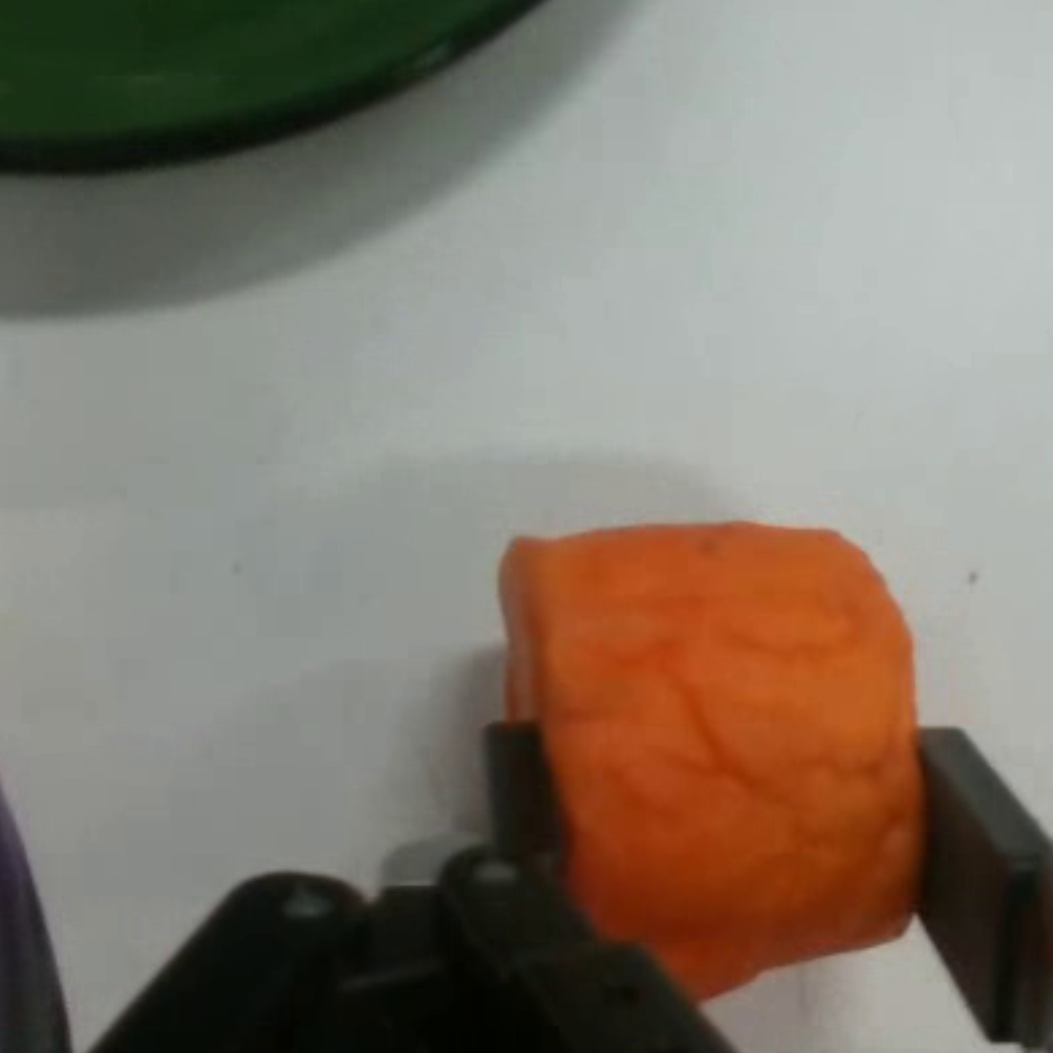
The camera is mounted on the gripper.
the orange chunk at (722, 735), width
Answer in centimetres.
roughly 3.8 centimetres

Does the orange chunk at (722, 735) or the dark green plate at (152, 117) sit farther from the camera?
It's the dark green plate.

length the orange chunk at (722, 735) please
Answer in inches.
Probably 2.1 inches.

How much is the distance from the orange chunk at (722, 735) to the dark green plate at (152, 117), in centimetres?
About 13.0 centimetres, straight-line.

